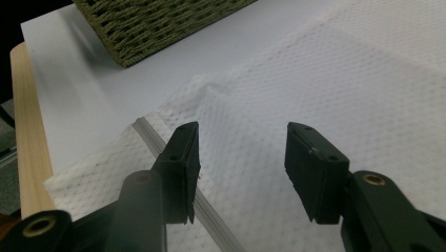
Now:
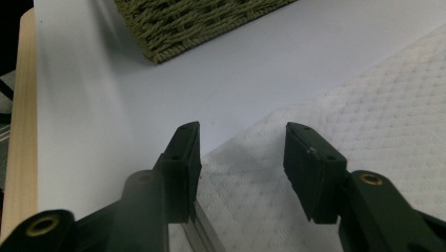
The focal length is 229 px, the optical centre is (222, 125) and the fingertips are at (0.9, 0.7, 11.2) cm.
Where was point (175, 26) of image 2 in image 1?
[135, 41]
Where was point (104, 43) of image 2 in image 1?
[85, 59]
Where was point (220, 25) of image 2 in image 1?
[168, 39]
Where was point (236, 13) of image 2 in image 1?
[177, 30]
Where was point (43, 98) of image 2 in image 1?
[45, 102]
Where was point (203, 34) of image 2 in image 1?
[156, 45]
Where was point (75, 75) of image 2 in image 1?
[66, 81]
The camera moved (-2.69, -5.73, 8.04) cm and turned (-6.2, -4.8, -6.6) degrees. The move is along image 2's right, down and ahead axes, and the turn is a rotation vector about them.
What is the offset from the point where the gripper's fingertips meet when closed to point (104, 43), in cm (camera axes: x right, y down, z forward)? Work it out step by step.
Match in image 1: (85, 59)
Lens distortion: small
Without the rotation = (85, 59) rotated by (6.2, 4.8, 6.6) degrees = (115, 20)
Parallax in y = 20 - 43 = -23 px
Pixels from centre = 20 - 125 = -105 px
Depth = (focal length * move down - pixels from centre * move ahead) / parallax = (229 * (-5.73) - (-105) * 8.04) / (-23) = (-1312.17 - (-844.2)) / (-23) = -467.97 / (-23) = 20.3 cm
Right of the camera = (x - centre x) * depth / focal length = (104 - 222) * 20.3 / 229 = -10.5 cm
Down from the camera = (y - centre y) * depth / focal length = (43 - 125) * 20.3 / 229 = -7.3 cm
From the fingertips = (right, down, depth) - fingertips = (-10.5, -7.3, 20.3) - (0.9, 0.7, 11.2) = (-11.4, -8.0, 9.1) cm
Is that point where the fingertips would close? no
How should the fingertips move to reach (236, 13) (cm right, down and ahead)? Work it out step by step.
Match in image 1: (177, 30)
Lens distortion: small
Without the rotation = (177, 30) rotated by (6.2, 4.8, 6.6) degrees = (208, -3)
Parallax in x = 208 - 236 = -28 px
Pixels from centre = 208 - 222 = -14 px
Depth = (focal length * move right - pixels from centre * move ahead) / parallax = (229 * (-2.69) - (-14) * 8.04) / (-28) = (-616.01 - (-112.56)) / (-28) = -503.45 / (-28) = 18.0 cm
Right of the camera = (x - centre x) * depth / focal length = (236 - 222) * 18.0 / 229 = 1.1 cm
Down from the camera = (y - centre y) * depth / focal length = (13 - 125) * 18.0 / 229 = -8.8 cm
From the fingertips = (right, down, depth) - fingertips = (1.1, -8.8, 18.0) - (0.9, 0.7, 11.2) = (0.2, -9.5, 6.8) cm
Is that point where the fingertips would close? no
